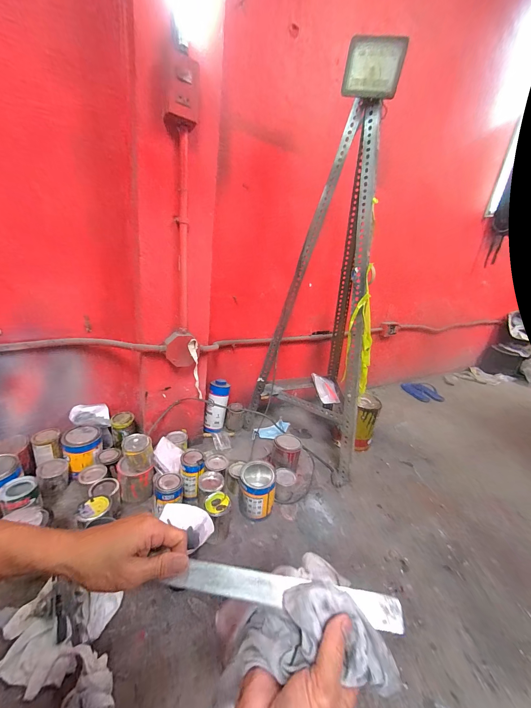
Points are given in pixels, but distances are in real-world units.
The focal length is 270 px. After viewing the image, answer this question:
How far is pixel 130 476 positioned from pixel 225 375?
52.8cm

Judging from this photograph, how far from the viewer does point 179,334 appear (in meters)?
0.83

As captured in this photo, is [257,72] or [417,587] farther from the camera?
[257,72]

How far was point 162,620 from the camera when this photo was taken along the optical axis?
539 millimetres

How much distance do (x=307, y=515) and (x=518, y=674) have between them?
478 millimetres

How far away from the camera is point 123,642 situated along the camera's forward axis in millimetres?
504

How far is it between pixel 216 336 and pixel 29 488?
2.202ft

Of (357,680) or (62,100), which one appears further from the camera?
(62,100)

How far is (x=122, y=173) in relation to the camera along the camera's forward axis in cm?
73.3

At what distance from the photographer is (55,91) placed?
640 millimetres

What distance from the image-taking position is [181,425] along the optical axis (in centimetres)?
95.9

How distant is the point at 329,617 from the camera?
256mm

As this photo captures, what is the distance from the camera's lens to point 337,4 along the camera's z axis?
83.8cm

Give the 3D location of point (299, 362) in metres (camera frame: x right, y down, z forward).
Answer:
(0.166, 0.043, 1.318)

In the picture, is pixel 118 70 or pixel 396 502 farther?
pixel 396 502

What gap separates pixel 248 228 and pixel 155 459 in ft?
2.71

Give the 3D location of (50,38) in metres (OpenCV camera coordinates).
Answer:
(-0.472, -0.694, 0.602)

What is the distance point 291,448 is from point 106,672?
0.60 m

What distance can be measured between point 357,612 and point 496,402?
1867 millimetres

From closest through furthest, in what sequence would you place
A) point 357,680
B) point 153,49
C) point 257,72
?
point 357,680 < point 153,49 < point 257,72

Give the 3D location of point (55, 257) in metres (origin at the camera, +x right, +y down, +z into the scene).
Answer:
(-0.585, -0.269, 0.762)

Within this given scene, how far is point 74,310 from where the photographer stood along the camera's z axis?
809 millimetres

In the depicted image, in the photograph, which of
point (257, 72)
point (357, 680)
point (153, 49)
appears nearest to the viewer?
point (357, 680)
